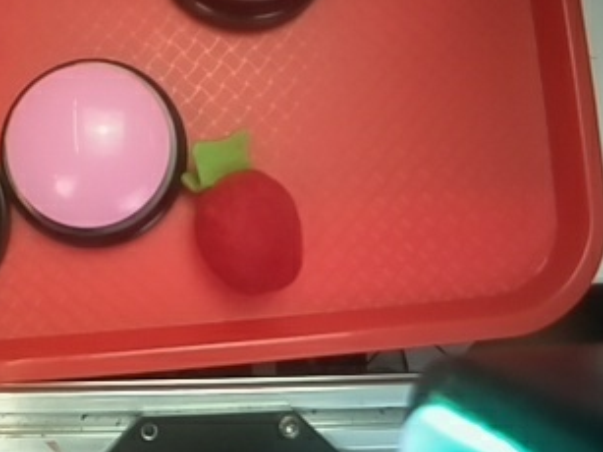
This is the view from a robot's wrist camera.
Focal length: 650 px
[INFO] the red plush strawberry at 248,226 distance from lens: 11.1 inches
[INFO] camera range to pixel 452,116: 13.5 inches
[INFO] the red tray at 452,101 camera range: 13.5 inches
[INFO] depth at the pink button at 89,142: 10.5 inches
